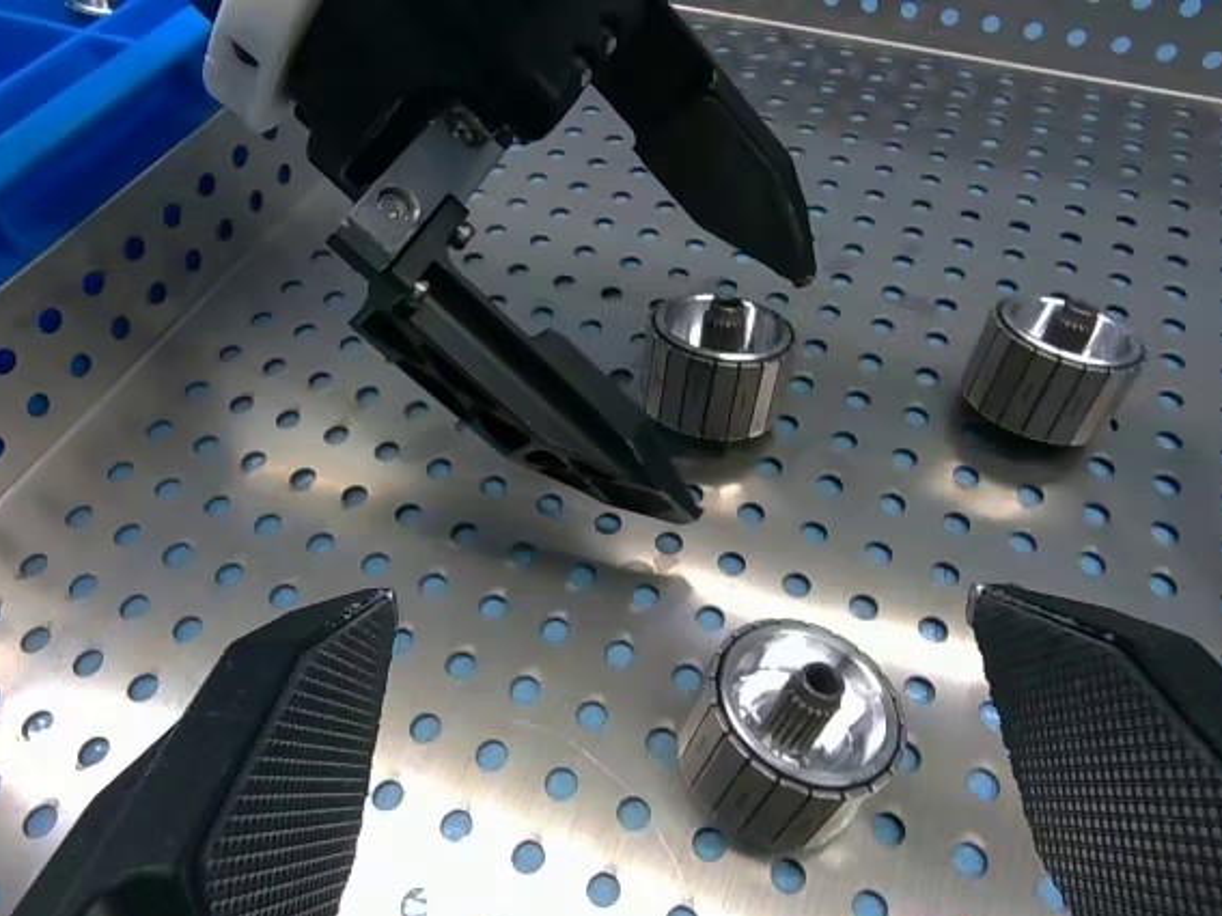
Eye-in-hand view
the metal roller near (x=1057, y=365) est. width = 3.9 centimeters
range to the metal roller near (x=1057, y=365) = 21.9 centimeters
